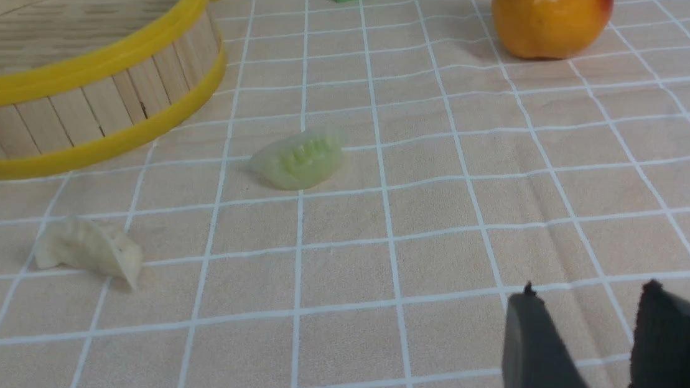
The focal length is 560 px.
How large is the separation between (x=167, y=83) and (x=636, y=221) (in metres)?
0.294

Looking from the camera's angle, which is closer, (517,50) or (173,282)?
(173,282)

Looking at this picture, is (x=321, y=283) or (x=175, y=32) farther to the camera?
(x=175, y=32)

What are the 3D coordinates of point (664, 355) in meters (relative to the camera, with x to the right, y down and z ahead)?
(0.054, 0.027, 0.093)

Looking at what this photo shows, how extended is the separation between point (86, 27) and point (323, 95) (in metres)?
0.203

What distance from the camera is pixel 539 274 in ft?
0.890

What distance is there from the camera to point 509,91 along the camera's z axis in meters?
0.387

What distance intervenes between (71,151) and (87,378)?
16.1 centimetres

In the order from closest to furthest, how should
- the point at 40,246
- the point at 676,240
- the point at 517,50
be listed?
the point at 676,240 < the point at 40,246 < the point at 517,50

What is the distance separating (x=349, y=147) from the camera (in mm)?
359

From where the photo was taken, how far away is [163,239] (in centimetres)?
31.5

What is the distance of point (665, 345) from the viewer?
0.093m

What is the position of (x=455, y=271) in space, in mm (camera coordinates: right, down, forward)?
(55, 38, 277)

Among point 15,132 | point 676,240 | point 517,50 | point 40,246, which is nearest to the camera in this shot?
point 676,240

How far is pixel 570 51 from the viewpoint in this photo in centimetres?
40.0

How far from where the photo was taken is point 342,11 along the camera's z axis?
1.648ft

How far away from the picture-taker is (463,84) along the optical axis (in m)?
0.399

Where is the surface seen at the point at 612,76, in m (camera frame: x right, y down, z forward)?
(0.186, -0.082, 0.389)

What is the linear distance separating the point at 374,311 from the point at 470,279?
1.96 inches

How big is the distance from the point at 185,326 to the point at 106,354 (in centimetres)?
3.6

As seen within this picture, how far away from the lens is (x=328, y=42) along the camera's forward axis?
1.522 ft

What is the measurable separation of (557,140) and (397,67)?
0.138m

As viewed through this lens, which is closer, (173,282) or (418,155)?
(173,282)
